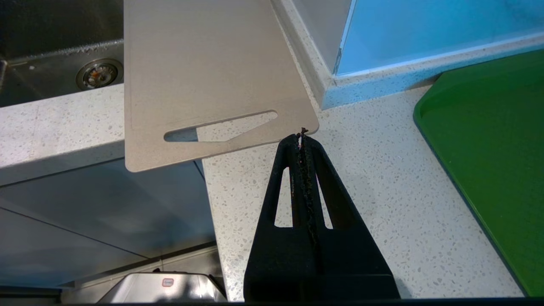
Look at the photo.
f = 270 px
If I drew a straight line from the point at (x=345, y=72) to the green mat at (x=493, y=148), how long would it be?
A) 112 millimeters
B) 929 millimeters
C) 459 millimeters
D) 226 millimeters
D
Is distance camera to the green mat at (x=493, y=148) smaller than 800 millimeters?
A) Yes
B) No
A
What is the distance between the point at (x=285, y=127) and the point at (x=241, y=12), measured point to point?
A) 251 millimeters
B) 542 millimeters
A
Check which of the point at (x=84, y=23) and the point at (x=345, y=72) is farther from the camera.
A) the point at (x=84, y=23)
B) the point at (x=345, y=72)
A
